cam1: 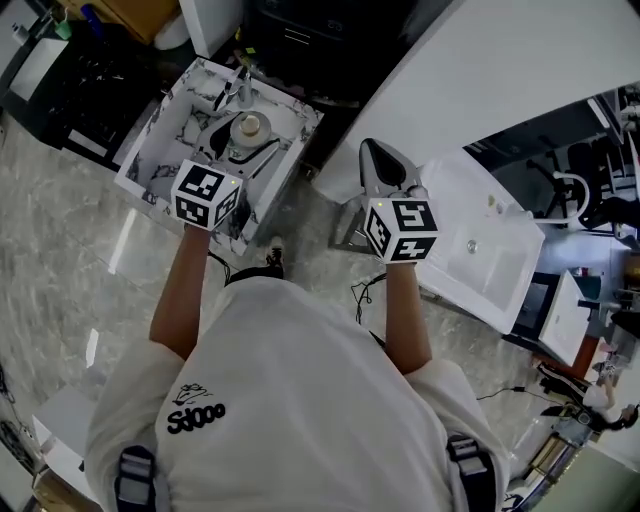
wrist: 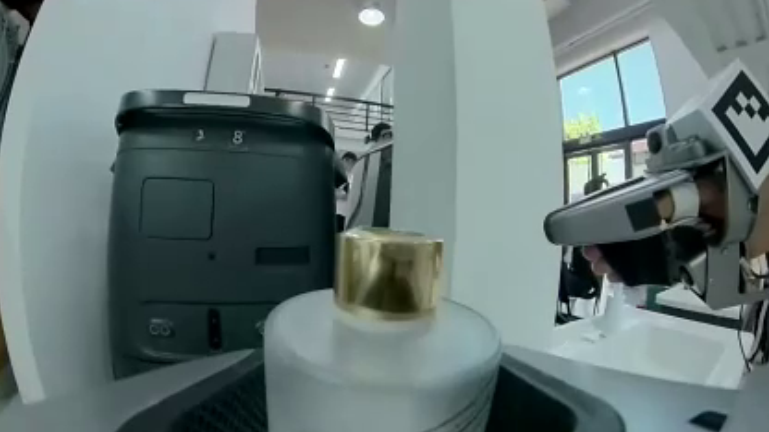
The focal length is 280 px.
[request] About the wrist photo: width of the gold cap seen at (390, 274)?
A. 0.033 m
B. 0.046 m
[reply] A
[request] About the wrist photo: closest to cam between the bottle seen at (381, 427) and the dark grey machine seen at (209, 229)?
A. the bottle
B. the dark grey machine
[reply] A
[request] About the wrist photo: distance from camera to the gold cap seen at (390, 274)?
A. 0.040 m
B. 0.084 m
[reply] B
